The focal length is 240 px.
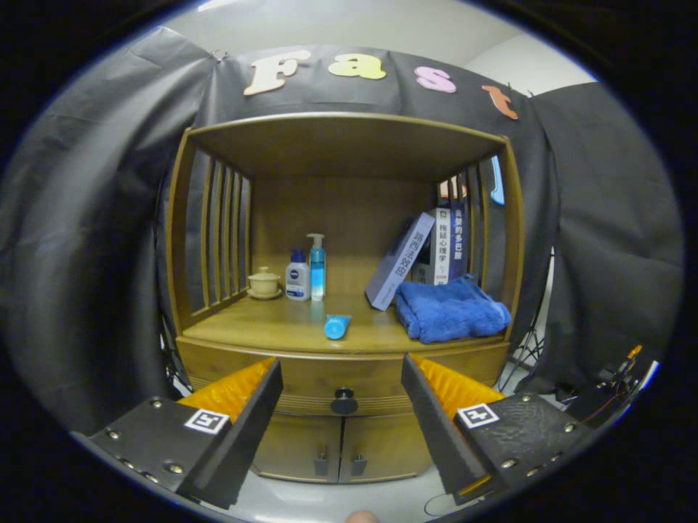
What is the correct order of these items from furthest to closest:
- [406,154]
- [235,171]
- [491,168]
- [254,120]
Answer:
[491,168] > [235,171] > [406,154] > [254,120]

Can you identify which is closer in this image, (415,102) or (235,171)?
(235,171)

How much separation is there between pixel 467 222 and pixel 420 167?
185 mm

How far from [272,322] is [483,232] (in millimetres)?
450

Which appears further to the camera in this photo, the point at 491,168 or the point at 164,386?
the point at 491,168

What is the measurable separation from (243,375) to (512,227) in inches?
16.08

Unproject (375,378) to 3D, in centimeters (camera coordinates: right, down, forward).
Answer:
(3.9, 19.1, 29.9)

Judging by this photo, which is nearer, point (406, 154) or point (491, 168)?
point (406, 154)

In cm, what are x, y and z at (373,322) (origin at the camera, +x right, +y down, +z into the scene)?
(4.5, 12.8, 42.4)

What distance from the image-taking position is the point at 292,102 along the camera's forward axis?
660 millimetres

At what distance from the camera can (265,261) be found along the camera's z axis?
0.65m

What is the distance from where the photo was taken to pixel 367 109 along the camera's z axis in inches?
26.48

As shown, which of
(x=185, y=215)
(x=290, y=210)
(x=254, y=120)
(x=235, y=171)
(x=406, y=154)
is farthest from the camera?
(x=290, y=210)

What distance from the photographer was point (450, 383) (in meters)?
0.10

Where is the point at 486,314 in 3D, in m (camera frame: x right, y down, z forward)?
(0.207, 0.090, 0.309)

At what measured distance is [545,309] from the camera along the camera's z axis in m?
0.84

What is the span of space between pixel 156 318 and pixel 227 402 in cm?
72.9

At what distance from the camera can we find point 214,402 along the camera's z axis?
7.8cm

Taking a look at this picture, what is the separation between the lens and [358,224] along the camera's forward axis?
0.65 meters

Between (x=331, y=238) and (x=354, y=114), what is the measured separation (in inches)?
16.00

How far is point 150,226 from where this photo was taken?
1.797 ft

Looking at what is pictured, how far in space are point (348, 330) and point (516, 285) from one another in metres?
0.29

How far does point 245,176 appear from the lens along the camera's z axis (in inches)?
21.98
